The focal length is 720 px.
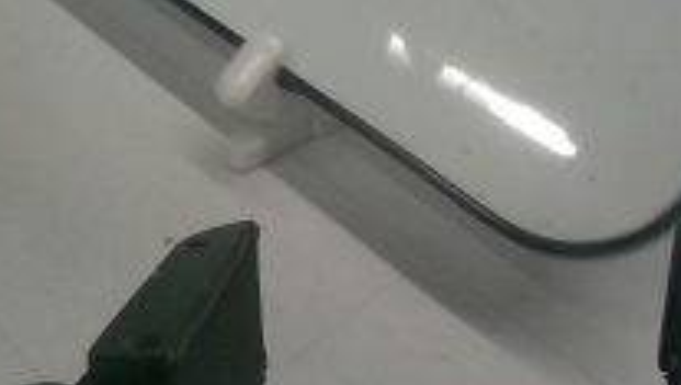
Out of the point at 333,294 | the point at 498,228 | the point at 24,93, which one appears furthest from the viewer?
the point at 24,93

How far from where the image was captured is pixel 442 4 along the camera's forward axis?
182 millimetres

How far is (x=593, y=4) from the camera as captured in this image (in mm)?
164

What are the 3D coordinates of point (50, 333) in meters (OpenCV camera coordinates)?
(-0.068, 0.034, 0.174)

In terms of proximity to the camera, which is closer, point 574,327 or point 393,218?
point 574,327

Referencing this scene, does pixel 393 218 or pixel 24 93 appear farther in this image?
pixel 24 93

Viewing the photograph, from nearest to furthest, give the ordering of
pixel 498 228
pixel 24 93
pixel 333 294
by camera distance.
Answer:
pixel 498 228 → pixel 333 294 → pixel 24 93

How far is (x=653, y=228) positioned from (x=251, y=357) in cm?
9.7

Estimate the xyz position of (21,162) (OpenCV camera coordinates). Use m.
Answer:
(-0.092, -0.008, 0.216)

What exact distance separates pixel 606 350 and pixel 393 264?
0.196ft

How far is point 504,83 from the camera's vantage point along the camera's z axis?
170 millimetres

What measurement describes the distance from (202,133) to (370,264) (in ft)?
0.238

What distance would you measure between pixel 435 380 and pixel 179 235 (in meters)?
0.080

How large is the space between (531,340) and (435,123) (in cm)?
6.0

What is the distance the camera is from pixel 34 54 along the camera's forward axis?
0.833 ft

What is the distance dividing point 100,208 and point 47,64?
0.240 ft

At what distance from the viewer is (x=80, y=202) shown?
20.6cm

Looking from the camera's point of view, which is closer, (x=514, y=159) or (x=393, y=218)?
(x=514, y=159)

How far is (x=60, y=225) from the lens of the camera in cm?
19.9

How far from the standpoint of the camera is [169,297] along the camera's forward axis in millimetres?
80

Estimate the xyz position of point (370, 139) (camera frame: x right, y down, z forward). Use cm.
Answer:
(0.8, -1.3, 18.4)

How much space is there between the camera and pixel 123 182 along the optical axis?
0.695ft

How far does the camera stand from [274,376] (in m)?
0.168
